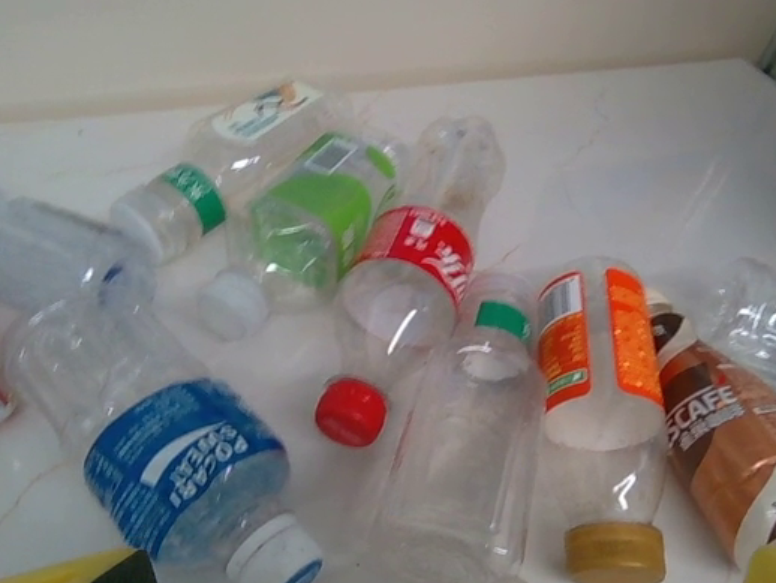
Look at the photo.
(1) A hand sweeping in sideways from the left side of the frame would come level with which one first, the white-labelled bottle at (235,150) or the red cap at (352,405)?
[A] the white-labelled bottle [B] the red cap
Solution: [A] the white-labelled bottle
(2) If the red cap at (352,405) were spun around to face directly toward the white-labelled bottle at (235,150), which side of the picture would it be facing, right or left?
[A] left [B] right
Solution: [A] left
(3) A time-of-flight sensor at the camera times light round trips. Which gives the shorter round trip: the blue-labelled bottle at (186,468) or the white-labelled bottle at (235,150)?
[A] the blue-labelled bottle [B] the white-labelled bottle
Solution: [A] the blue-labelled bottle
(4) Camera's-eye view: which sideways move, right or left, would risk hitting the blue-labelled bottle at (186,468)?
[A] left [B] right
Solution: [A] left
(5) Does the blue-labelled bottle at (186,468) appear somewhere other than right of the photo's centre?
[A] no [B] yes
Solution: [B] yes
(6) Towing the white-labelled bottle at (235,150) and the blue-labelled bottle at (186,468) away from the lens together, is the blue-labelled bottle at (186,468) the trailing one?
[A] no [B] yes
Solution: [B] yes
